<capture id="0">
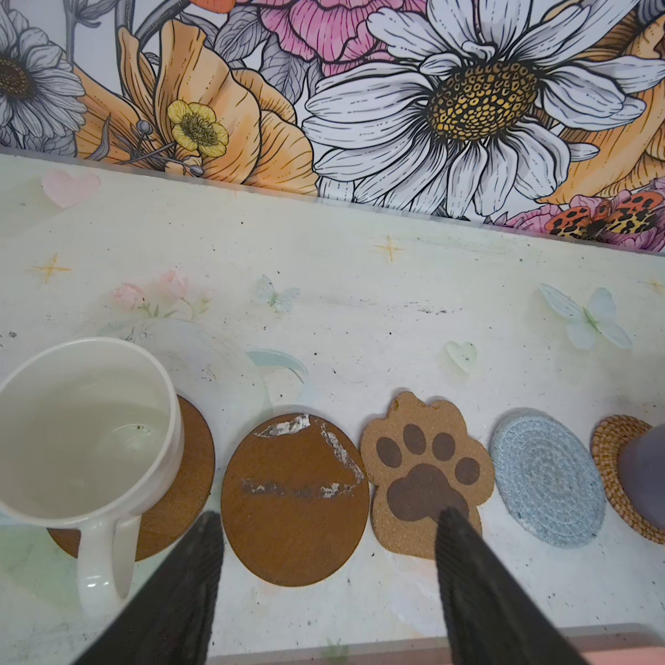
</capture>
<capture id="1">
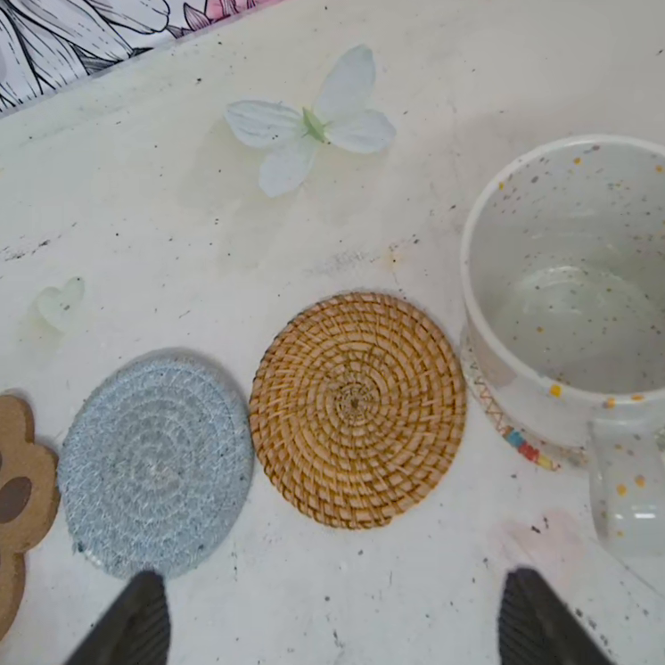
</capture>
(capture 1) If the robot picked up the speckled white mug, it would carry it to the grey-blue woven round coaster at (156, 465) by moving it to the left in the frame.
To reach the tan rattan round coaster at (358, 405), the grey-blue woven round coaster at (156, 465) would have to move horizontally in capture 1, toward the right.
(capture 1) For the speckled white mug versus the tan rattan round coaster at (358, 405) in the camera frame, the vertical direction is up.
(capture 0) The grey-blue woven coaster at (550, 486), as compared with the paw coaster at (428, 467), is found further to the right in the image.
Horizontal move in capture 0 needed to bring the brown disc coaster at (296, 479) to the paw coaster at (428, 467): right.
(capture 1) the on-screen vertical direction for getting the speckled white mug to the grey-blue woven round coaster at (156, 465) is down
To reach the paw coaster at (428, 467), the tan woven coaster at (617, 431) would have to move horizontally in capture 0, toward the left.
